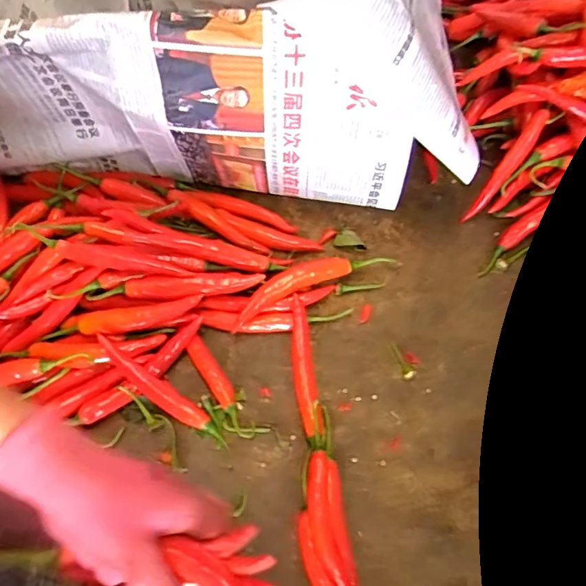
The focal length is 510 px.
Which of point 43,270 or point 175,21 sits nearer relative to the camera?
point 175,21

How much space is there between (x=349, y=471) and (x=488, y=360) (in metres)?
0.179

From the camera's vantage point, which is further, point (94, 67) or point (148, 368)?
point (148, 368)

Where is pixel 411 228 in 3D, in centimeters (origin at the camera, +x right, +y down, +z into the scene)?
(13.7, -7.5, 58.9)

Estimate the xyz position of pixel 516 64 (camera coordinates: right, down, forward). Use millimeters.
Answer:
(239, -244, 544)

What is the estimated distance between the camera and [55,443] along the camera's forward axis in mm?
288

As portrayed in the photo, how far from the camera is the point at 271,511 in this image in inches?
18.25

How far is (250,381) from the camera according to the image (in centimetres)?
51.4

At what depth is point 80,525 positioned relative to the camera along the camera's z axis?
283mm

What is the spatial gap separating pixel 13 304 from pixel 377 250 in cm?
39.3

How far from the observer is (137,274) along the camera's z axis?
20.52 inches

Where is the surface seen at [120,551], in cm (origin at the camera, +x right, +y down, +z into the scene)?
(-9.6, 14.4, 28.3)

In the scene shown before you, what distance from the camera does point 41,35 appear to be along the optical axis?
421 mm

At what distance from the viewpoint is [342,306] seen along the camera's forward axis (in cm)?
54.3

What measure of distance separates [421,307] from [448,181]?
169 millimetres

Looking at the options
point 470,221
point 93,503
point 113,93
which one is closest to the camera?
point 93,503

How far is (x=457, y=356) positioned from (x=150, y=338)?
313 mm

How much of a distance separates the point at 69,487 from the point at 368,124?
0.385 m

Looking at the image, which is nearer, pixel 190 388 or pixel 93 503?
pixel 93 503

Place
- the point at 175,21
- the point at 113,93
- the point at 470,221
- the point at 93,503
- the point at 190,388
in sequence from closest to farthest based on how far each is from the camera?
the point at 93,503
the point at 175,21
the point at 113,93
the point at 190,388
the point at 470,221

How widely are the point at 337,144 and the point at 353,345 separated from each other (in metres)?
0.204

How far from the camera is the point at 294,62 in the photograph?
0.428 meters

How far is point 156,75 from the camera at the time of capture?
448 mm
